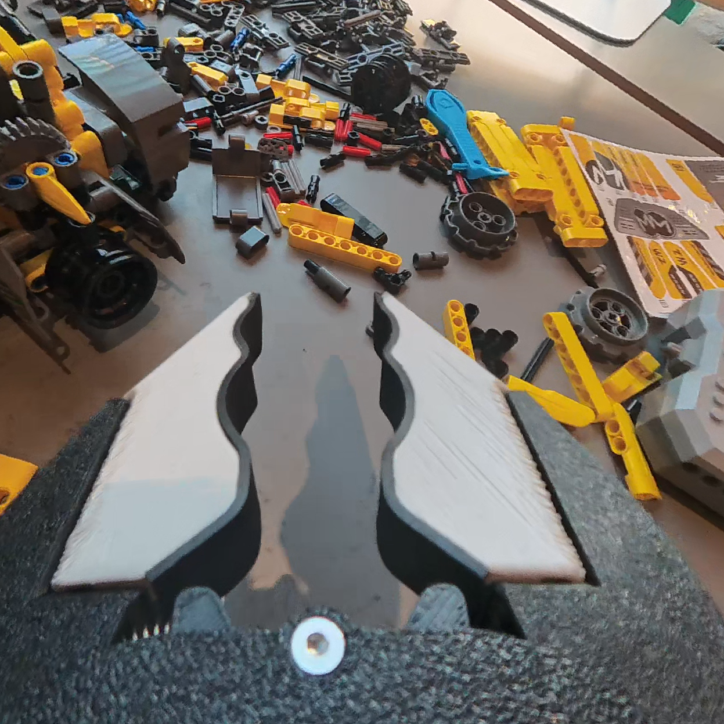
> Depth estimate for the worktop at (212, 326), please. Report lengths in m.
0.114 m
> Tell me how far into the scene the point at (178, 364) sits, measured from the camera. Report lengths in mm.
100 mm
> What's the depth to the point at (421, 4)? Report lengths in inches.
14.8 in
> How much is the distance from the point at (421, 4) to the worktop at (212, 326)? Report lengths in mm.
394 mm
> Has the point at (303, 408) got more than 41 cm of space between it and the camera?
no
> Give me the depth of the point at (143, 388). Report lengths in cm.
9.2 cm
